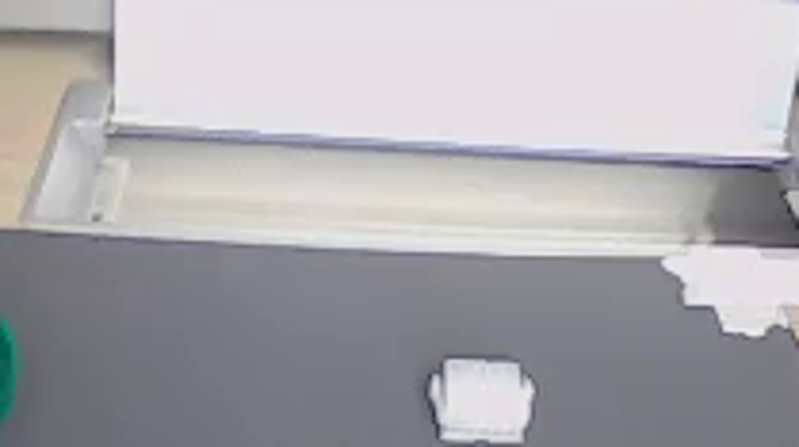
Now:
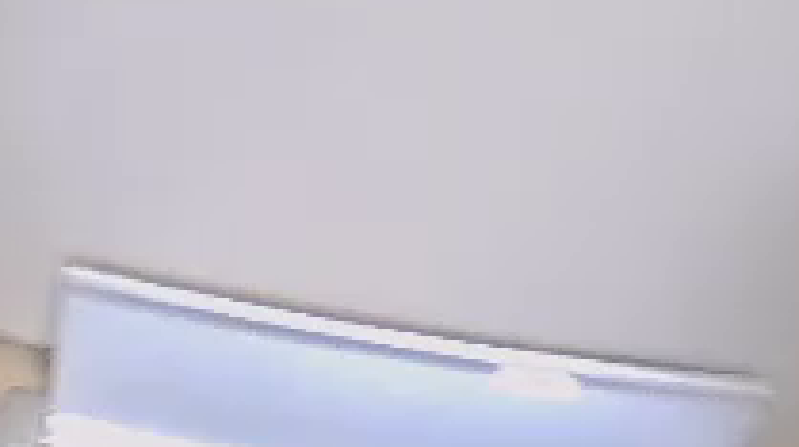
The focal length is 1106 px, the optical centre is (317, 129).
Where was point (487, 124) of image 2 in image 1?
out of view
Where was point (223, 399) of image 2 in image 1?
[287, 42]
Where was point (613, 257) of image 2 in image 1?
out of view
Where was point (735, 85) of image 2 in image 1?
out of view
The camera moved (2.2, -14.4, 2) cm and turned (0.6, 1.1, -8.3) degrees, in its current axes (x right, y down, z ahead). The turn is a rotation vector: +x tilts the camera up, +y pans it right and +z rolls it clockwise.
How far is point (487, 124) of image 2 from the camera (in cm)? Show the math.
In image 1: out of view, so can't triangulate
Depth by eye ≈ 38.3 cm
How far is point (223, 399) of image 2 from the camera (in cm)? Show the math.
In image 1: (287, 42)
Lens distortion: too large to triangulate
Depth by eye ≈ 43.8 cm
